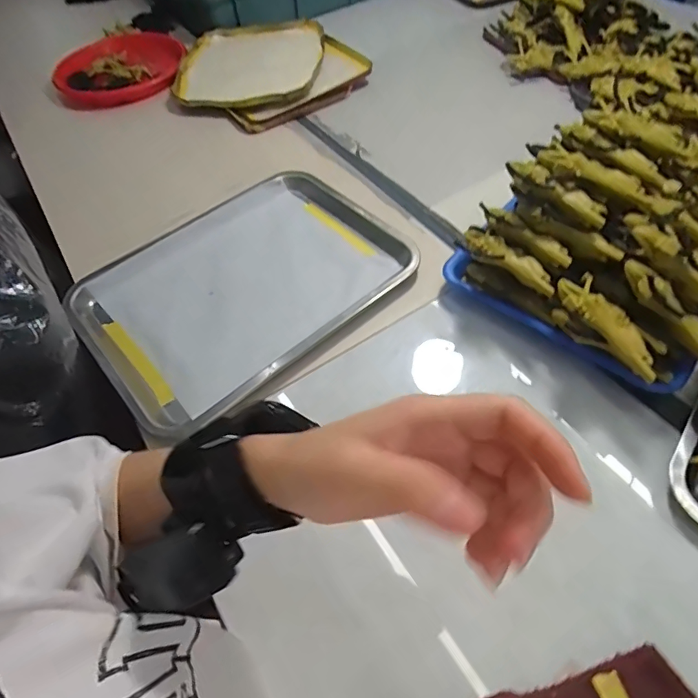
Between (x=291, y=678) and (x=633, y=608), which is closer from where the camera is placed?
(x=291, y=678)

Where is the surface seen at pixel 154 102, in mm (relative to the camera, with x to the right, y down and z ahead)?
(-345, -438, 827)

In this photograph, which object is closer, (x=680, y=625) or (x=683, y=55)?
(x=680, y=625)

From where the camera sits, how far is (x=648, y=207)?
424 millimetres

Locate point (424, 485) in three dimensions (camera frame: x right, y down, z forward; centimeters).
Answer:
(2.5, 4.5, 15.5)

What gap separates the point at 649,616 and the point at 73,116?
0.976 metres

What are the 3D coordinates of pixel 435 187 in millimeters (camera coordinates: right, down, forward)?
(188, -351, 1014)

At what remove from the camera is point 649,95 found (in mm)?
643

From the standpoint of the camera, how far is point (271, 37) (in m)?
0.870

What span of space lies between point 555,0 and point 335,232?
56.2 cm

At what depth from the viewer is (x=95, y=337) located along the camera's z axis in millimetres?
481

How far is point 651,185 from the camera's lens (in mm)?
454

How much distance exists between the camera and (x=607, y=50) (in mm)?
743

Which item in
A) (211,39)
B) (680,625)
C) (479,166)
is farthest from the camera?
(479,166)

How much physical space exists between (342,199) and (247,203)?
126 millimetres

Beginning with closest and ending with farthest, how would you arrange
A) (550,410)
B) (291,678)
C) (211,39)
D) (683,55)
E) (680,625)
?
(291,678)
(680,625)
(550,410)
(683,55)
(211,39)

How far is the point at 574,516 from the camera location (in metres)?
0.378

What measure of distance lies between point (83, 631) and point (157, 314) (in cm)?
36.9

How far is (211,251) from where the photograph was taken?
551 millimetres

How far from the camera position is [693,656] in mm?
322

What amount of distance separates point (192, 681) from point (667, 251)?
1.463 feet

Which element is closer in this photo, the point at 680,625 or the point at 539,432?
the point at 539,432

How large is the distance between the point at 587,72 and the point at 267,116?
1.682ft
